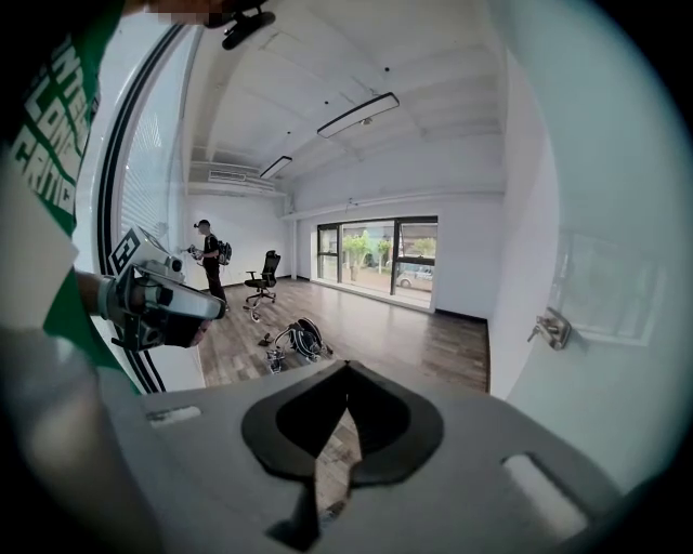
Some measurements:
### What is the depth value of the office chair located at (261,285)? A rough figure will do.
The office chair located at (261,285) is at a depth of 3.2 m.

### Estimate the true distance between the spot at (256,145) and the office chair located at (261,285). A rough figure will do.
A string stretched from the spot at (256,145) to the office chair located at (261,285) would measure 3.0 m.

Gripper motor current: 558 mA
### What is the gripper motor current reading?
The gripper motor current is 558 mA.

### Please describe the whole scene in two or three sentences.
A wide fisheye view looks into a mostly empty room with white walls, a wood-look floor and a large window at the far end. A person in dark clothes and a cap stands near the left wall by a black office chair, and some dark equipment lies on the floor. Close to the camera on the left, someone in a green and white top has a handheld device at their hand.

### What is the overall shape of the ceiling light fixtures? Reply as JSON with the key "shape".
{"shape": "long rectangle"}

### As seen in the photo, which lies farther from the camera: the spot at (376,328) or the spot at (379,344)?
Seen from the camera, of the spot at (376,328) and the spot at (379,344) the further one is the spot at (376,328).

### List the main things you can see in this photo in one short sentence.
I can see people, a black office chair, a large window, ceiling lights, a door handle, a handheld device and some equipment on the floor.

